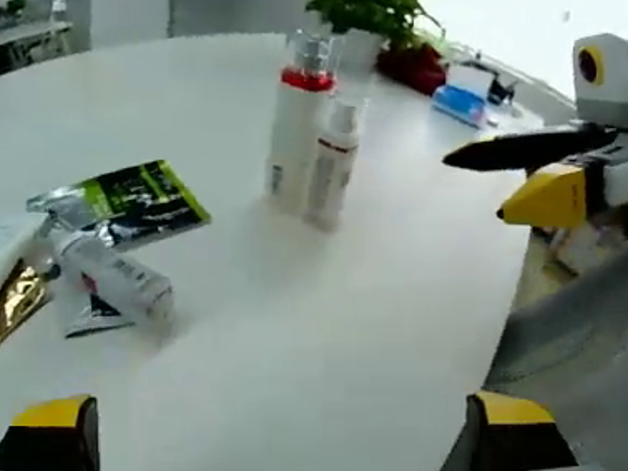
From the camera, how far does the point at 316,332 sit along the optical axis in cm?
23.5

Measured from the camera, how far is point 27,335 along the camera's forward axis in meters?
0.170

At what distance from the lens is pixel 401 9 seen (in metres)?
0.835

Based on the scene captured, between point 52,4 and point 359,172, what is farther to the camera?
point 52,4

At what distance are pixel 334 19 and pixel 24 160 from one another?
85.2 cm

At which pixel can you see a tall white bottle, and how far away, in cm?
(296, 123), 28.0 cm

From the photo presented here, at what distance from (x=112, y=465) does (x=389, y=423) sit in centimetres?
16.3

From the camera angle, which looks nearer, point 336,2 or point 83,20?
point 336,2

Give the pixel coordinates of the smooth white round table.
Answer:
(255, 390)

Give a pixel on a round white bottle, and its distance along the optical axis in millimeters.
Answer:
(118, 277), 191 millimeters

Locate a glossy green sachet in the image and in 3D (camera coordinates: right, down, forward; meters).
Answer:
[142, 197], at (-0.160, -0.037, 0.302)

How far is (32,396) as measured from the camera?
142 mm

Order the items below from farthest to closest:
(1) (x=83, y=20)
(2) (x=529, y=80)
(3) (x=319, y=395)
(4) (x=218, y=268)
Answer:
(1) (x=83, y=20), (2) (x=529, y=80), (4) (x=218, y=268), (3) (x=319, y=395)

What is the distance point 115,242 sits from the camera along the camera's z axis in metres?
0.253

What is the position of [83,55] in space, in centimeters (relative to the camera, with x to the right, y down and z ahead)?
(-63.1, -52.5, 74.5)

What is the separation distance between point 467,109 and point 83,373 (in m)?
0.860

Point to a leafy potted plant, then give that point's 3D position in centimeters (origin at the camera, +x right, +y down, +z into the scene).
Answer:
(374, 4), at (17.9, -61.3, 78.6)

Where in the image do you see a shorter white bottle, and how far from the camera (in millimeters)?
(336,162), 280 millimeters

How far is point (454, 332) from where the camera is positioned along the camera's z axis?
0.261 m

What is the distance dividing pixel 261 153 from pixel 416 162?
0.229 m

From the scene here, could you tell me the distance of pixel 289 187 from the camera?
12.50 inches

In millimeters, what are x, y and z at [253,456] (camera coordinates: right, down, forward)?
(-30, 118, 160)

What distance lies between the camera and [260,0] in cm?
237.7
